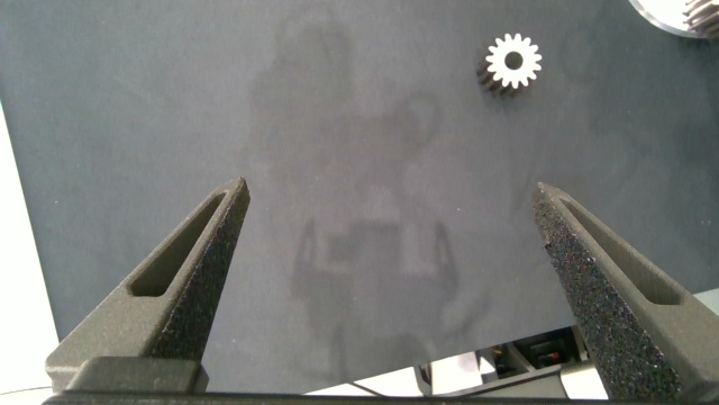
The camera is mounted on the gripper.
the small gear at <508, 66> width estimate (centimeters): 4.0
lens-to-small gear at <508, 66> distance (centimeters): 29.7
